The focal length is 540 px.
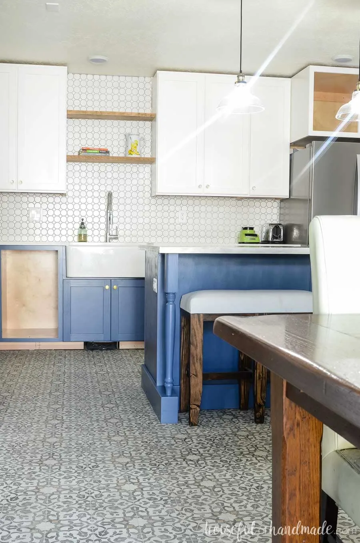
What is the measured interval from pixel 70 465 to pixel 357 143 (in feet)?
12.4

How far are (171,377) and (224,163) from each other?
2707 mm

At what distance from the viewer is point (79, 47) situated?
174 inches

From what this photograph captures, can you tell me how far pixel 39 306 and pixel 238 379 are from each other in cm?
293

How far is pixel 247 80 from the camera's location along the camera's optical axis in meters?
5.09

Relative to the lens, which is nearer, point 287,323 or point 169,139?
point 287,323

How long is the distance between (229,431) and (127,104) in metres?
3.54

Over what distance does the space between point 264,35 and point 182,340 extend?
8.37 ft

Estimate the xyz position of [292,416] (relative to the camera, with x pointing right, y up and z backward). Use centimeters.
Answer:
(21, -28, -103)

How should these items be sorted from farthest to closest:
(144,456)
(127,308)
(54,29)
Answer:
(127,308)
(54,29)
(144,456)

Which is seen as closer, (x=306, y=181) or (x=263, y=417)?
(x=263, y=417)

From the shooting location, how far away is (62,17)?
3818 millimetres

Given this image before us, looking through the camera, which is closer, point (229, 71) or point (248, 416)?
point (248, 416)

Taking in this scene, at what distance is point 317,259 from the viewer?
139 centimetres

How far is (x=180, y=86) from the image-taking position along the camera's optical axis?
492cm

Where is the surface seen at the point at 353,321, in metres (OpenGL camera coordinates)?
(0.39, -0.11, -1.21)

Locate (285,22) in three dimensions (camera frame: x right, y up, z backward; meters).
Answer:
(0.75, 1.78, -3.87)

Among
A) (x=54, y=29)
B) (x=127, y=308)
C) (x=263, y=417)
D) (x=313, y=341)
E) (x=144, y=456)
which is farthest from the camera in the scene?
(x=127, y=308)

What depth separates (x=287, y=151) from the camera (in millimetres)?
5133

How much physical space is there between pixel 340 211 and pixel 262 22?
173 cm

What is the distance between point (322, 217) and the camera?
1.40 m

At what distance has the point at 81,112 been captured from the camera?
4.88m

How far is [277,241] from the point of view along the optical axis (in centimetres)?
520
